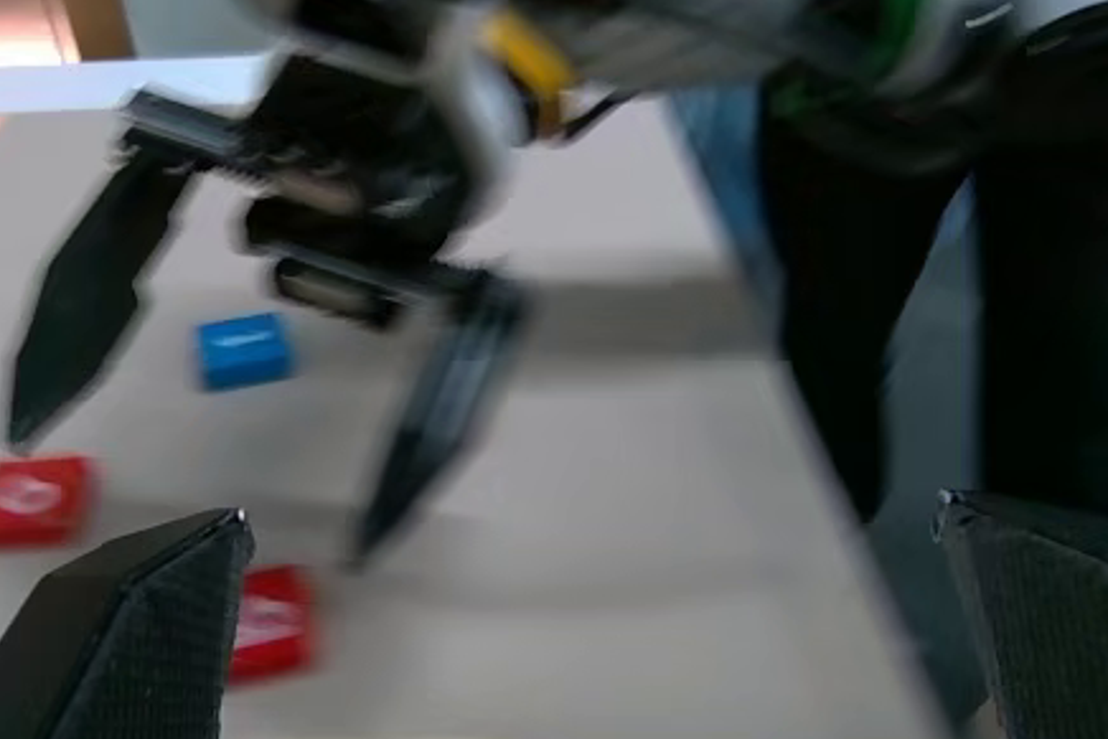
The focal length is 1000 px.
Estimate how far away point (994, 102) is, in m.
0.320
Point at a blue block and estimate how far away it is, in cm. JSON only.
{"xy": [245, 349], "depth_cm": 32.7}
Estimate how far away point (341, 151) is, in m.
0.221
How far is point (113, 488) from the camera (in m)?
0.292
